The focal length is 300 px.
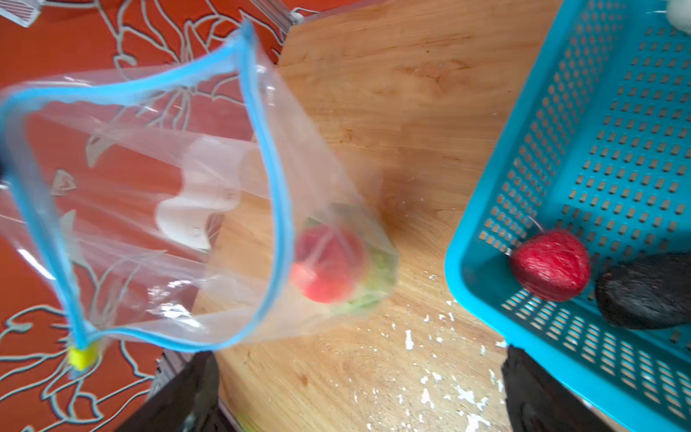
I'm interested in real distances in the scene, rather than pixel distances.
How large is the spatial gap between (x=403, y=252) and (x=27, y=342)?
63.5 cm

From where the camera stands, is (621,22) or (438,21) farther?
(438,21)

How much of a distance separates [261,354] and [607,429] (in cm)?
51.0

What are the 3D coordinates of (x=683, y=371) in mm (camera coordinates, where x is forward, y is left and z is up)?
(206, -243, -104)

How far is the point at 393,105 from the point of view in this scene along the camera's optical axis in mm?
445

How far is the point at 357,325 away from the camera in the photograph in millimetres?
403

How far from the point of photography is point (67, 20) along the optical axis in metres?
0.47

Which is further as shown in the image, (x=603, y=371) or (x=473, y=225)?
(x=473, y=225)

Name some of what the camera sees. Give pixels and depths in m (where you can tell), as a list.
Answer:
- perforated basket (634, 123): 0.258 m
- clear zip-top bag (133, 214)
- light-blue zipper (279, 196)

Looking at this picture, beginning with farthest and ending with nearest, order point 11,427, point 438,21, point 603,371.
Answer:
point 11,427, point 438,21, point 603,371

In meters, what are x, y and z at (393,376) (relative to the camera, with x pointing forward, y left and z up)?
(0.360, -0.058, -0.176)

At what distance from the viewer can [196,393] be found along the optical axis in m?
0.09

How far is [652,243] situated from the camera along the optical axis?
0.780ft

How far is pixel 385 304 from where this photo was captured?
0.39 m

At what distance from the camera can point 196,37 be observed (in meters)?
0.60

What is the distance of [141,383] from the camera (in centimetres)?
68.1

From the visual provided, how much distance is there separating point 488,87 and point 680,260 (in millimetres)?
249

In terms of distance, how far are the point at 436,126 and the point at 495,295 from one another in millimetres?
235
